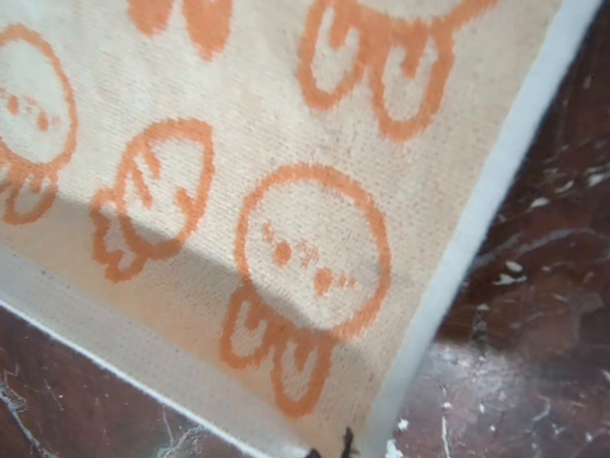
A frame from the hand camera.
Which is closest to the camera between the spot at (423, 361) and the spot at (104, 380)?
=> Looks like the spot at (423, 361).
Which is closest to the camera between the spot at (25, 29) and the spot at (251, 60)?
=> Looks like the spot at (251, 60).
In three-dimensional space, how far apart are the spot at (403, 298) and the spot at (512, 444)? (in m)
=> Best guess: 0.053 m.
